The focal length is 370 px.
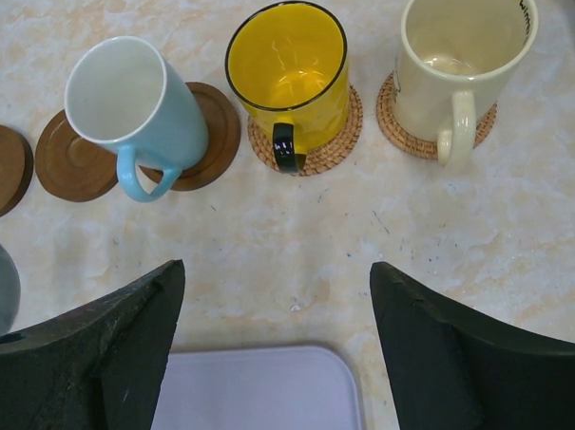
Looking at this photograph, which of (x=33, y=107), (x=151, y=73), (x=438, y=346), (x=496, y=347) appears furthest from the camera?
(x=33, y=107)

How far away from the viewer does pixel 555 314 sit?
274 millimetres

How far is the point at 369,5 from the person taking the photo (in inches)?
14.30

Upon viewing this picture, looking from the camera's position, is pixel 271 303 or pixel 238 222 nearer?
pixel 271 303

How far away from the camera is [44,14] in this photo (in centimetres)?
45.0

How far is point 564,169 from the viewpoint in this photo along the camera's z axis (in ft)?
0.97

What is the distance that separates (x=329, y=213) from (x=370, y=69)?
141mm

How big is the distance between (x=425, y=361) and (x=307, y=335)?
22.2 cm

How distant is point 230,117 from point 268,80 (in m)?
0.05

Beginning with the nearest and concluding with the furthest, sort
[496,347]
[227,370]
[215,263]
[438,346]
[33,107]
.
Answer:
[496,347]
[438,346]
[227,370]
[215,263]
[33,107]

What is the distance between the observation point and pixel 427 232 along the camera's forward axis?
0.31 meters

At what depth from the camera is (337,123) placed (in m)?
0.31

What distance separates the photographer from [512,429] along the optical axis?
0.06 meters

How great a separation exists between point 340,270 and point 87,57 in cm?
25.4

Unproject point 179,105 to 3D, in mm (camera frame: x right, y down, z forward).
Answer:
(-80, -81, 276)

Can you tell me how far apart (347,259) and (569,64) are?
0.818 ft

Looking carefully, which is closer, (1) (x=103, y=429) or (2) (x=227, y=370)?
(1) (x=103, y=429)

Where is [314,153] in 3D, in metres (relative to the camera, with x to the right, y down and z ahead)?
(0.024, -0.055, 0.334)

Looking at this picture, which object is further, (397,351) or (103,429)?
(397,351)

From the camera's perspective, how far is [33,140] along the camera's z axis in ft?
1.35

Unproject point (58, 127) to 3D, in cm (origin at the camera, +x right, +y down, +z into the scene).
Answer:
(-24.5, -9.3, 39.5)

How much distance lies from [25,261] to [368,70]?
15.44 inches

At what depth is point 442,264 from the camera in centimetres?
29.8
